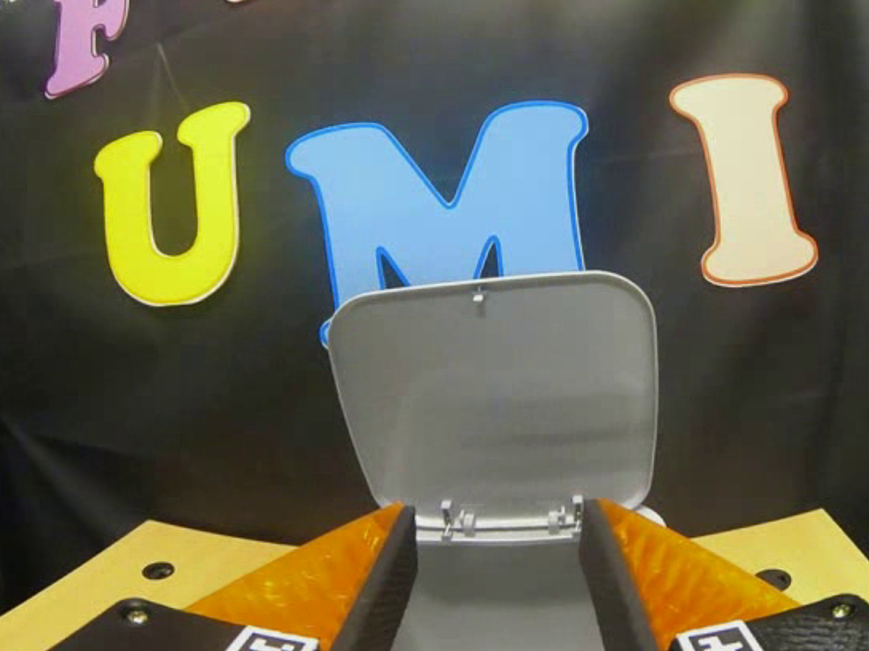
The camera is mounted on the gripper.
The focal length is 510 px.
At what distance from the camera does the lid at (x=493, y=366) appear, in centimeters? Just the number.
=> 28
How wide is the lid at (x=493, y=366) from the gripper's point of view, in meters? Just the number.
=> 0.18
